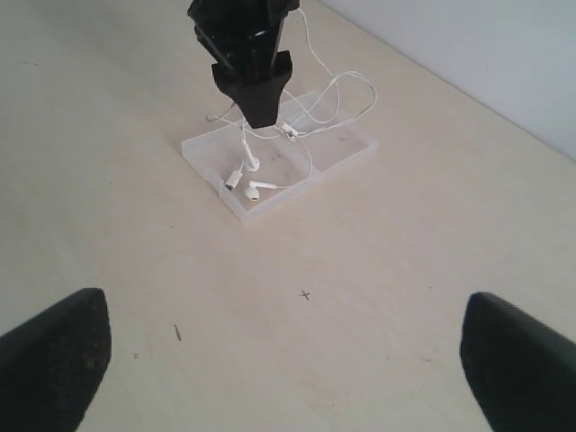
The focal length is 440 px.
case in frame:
Yes
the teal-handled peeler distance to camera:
No teal-handled peeler visible
